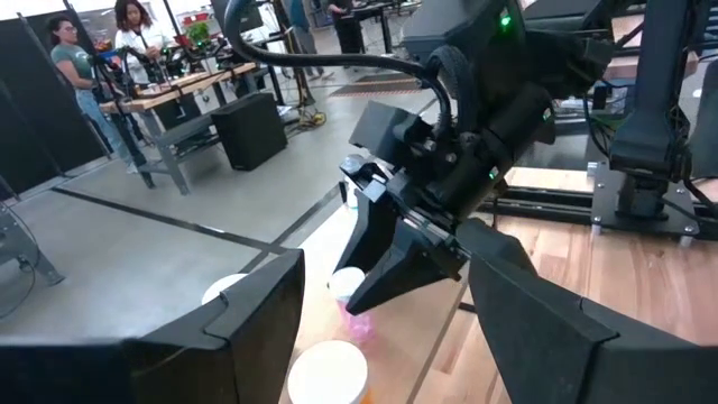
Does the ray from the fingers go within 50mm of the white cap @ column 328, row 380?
no
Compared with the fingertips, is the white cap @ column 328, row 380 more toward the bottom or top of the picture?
bottom
